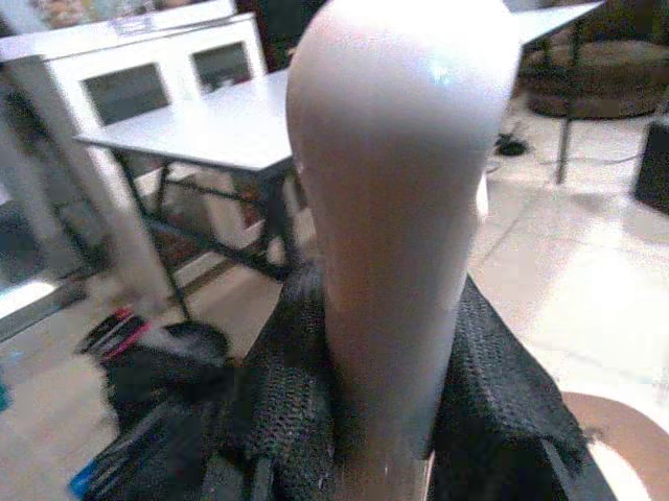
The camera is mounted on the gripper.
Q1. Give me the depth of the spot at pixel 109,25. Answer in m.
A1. About 1.149 m.

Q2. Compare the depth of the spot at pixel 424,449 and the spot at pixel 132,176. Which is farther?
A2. The spot at pixel 132,176.

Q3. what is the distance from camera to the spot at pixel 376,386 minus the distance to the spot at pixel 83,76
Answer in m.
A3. About -1.074 m.

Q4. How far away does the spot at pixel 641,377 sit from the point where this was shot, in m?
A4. About 0.935 m.

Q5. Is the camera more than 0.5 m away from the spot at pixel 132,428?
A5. Yep.

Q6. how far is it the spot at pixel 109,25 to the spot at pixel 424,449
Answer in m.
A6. About 1.407 m.

